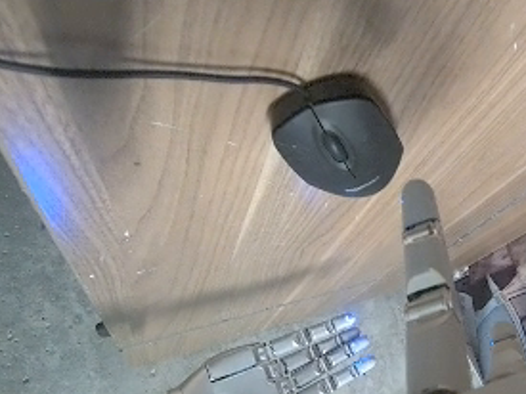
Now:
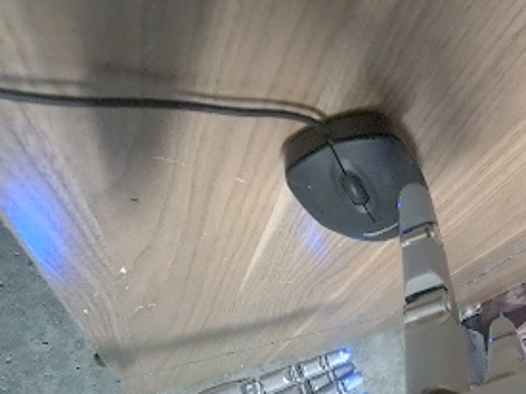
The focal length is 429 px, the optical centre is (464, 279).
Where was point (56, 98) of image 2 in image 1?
[70, 72]
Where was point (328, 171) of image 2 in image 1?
[310, 131]
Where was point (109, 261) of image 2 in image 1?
[115, 224]
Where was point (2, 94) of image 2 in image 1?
[27, 70]
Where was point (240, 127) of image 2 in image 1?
[229, 93]
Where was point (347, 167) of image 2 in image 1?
[327, 127]
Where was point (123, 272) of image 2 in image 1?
[126, 236]
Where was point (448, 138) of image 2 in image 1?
[419, 98]
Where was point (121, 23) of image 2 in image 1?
[126, 5]
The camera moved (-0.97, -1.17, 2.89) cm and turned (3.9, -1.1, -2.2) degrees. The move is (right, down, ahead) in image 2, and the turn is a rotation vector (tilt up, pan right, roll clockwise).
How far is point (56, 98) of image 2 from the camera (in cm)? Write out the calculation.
In image 1: (70, 72)
Lens distortion: small, but non-square pixels can throw off triangulation
Estimated depth: about 12.8 cm
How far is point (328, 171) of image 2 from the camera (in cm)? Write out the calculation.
In image 1: (310, 131)
Lens distortion: small, but non-square pixels can throw off triangulation
Estimated depth: about 18.6 cm
